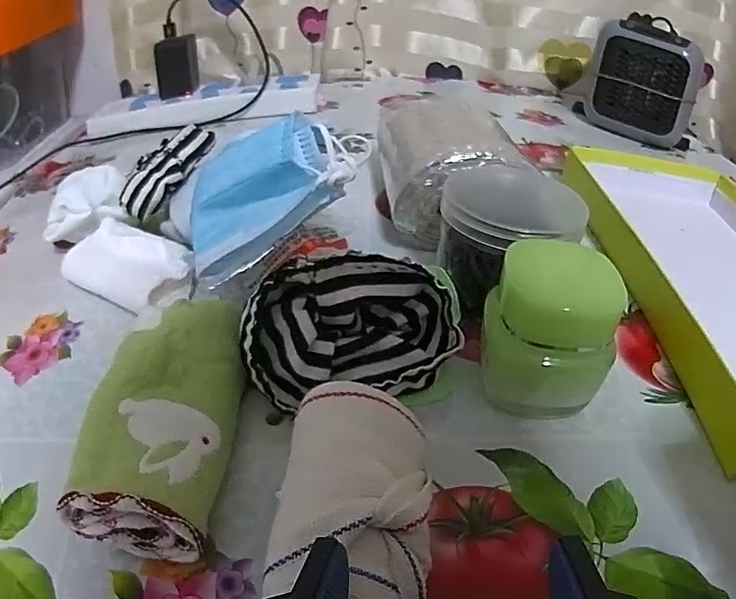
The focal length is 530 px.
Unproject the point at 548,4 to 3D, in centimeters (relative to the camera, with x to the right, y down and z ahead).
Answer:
(20.2, -37.8, 55.9)

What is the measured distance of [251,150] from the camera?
9.35 inches

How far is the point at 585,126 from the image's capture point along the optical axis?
543 mm

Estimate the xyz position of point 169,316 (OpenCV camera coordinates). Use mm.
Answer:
(-85, 4, 217)

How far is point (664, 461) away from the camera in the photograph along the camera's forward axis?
0.19m

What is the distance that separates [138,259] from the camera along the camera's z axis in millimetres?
270

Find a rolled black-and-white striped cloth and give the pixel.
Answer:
(352, 331)

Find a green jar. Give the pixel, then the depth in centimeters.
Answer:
(551,336), 18.1 centimeters

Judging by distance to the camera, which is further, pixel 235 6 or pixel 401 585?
pixel 235 6

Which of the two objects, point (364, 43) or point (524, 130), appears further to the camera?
point (364, 43)

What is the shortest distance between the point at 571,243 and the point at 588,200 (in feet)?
0.49

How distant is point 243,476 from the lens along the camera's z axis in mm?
190

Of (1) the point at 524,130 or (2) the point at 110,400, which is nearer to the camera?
(2) the point at 110,400

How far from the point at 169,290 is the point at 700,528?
0.868ft

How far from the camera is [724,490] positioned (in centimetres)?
17.6

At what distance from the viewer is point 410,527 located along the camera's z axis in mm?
132

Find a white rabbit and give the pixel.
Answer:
[157, 424]

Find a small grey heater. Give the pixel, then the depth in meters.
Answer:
(648, 77), 0.474 meters

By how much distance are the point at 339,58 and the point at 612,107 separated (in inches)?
12.93

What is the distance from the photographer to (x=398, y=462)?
0.491 feet

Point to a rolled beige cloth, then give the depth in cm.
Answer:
(352,501), 13.3 cm

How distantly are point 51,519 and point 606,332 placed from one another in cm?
22.9

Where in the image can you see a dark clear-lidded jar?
(508, 234)
